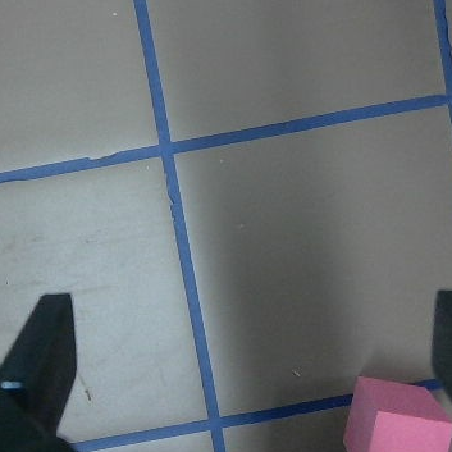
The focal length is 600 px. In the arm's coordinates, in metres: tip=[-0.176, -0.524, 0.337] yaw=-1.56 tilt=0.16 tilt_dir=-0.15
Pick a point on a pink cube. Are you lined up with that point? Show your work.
Pink cube: at (400, 429)
Spot straight below the gripper: (223, 186)
Offset right in the picture ~ 0.130 m
Offset up in the picture ~ -0.179 m
Picture right, in the arm's axes = (cos(yaw), sin(yaw)) = (cos(-1.56), sin(-1.56)) = (0.011, -1.000)
Picture up, in the arm's axes = (-sin(yaw), cos(yaw)) = (1.000, 0.011)
Move = offset right * picture right + offset up * picture up = 0.130 * (0.011, -1.000) + (-0.179) * (1.000, 0.011) = (-0.178, -0.132) m
Target = tip + move = (-0.176, -0.524) + (-0.178, -0.132) = (-0.354, -0.656) m
Length of the move = sqrt((-0.178)**2 + (-0.132)**2) = 0.222 m
Lined up (within 0.02 m)? 0.222 >= 0.02, so no
